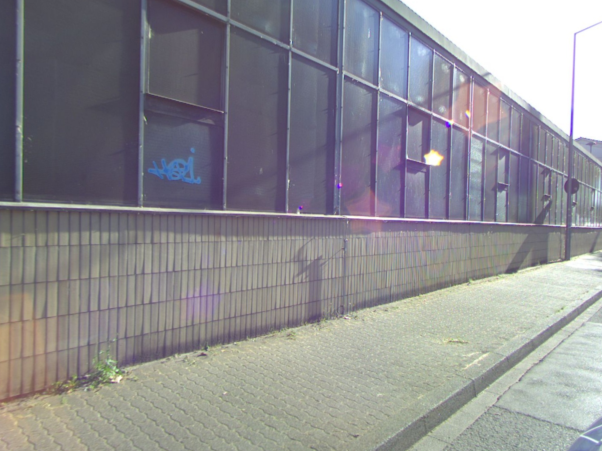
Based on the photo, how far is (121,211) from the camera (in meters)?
3.37

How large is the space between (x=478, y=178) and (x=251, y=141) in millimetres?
7188

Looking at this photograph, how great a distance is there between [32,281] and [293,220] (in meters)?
2.93

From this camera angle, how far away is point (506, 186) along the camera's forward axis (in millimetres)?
11743

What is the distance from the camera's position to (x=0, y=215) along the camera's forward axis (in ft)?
8.81

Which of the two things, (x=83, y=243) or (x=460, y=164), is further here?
(x=460, y=164)

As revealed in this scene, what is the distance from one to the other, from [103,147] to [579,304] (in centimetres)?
789

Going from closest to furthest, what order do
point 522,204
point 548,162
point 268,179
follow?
point 268,179 < point 522,204 < point 548,162

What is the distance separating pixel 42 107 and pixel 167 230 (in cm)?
137

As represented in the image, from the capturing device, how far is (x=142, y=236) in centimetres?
353

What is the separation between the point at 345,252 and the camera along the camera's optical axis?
5.91 meters

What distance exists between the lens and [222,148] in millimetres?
4340

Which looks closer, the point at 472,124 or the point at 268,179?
the point at 268,179

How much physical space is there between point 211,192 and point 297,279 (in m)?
1.57

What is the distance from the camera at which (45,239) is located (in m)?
2.91

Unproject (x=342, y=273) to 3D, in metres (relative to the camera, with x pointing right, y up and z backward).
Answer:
(0.55, -0.63, -5.85)

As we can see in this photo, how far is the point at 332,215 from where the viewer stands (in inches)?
221

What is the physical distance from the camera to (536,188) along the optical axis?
1415 cm

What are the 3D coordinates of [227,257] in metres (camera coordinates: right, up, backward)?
(-0.76, -0.32, -4.27)

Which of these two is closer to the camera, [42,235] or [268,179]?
[42,235]

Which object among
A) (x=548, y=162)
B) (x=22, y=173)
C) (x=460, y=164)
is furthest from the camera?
(x=548, y=162)

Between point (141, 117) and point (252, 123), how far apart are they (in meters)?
1.38

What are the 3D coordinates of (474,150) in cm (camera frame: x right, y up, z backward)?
(382, 161, -991)
